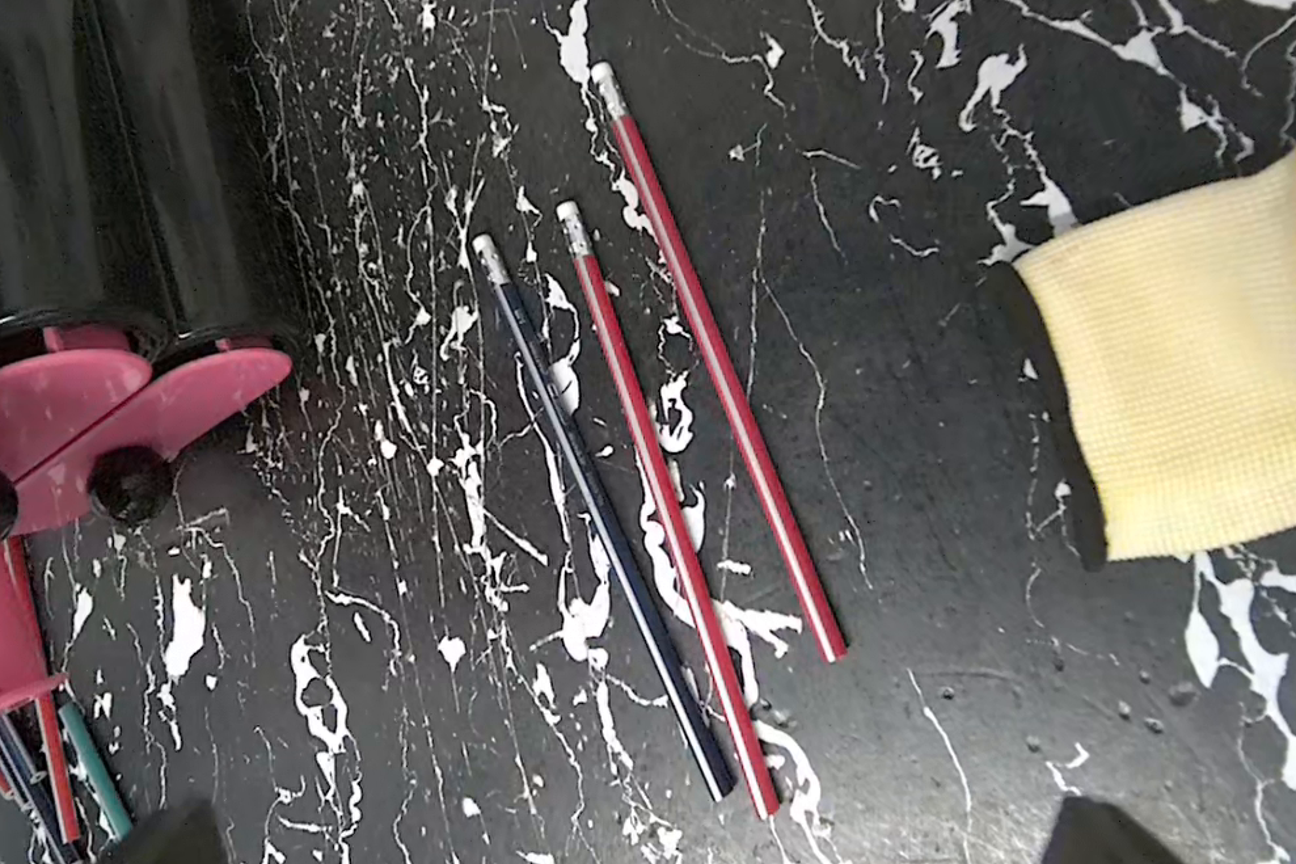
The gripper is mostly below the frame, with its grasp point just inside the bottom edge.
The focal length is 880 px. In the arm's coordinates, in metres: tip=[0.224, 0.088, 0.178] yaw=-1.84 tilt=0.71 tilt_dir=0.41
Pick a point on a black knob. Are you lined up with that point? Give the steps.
Black knob: pixel (136, 476)
Going straight down, the gripper lands at: (929, 585)
Gap right in the picture ≈ -0.295 m
Gap up in the picture ≈ 0.019 m
Picture right, in the arm's axes = (cos(yaw), sin(yaw)) = (cos(-1.84), sin(-1.84)) = (-0.266, -0.964)
Picture up, in the arm's axes = (-sin(yaw), cos(yaw)) = (0.964, -0.266)
Move = gap right × picture right + gap up × picture up = -0.295 × (-0.266, -0.964) + 0.019 × (0.964, -0.266) = (0.097, 0.279) m
Target = tip + move = (0.224, 0.088) + (0.097, 0.279) = (0.321, 0.367) m
Distance to move = √(0.097² + 0.279²) = 0.295 m
Lined up (within 0.02 m)? 0.295 ≥ 0.02, so no
